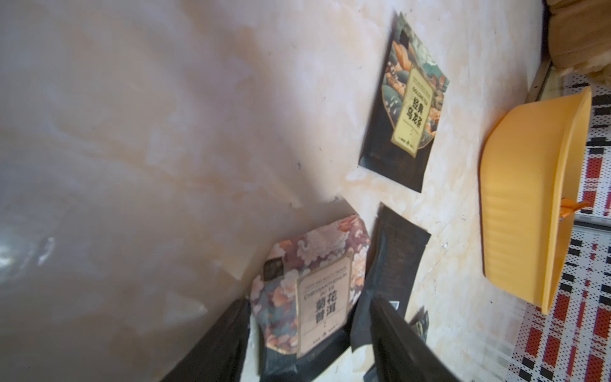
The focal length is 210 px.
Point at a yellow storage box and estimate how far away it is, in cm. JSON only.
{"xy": [531, 162], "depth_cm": 20.1}
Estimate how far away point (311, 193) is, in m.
0.114
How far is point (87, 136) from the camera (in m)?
0.063
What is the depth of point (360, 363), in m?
0.161
